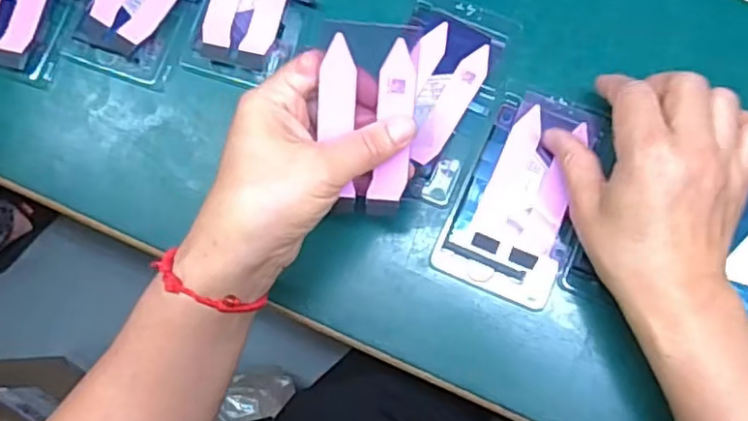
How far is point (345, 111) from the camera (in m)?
0.331
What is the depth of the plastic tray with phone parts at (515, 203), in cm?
38.8
